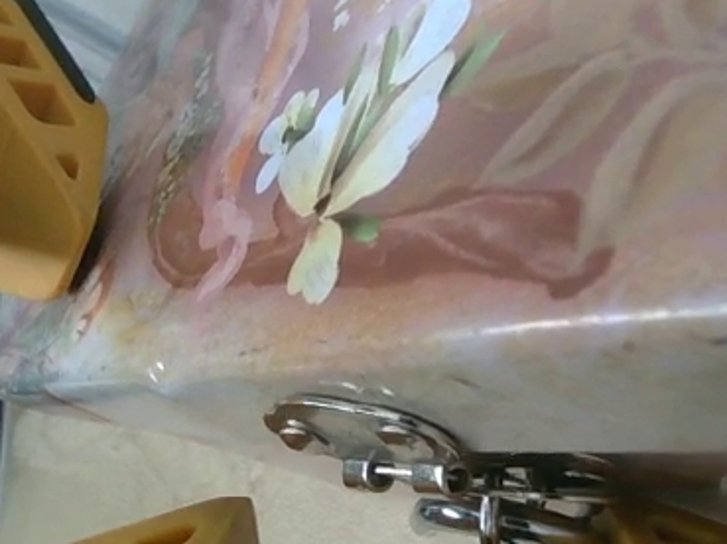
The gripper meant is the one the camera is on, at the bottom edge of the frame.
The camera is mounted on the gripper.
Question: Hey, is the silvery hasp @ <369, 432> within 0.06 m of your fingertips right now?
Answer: Yes

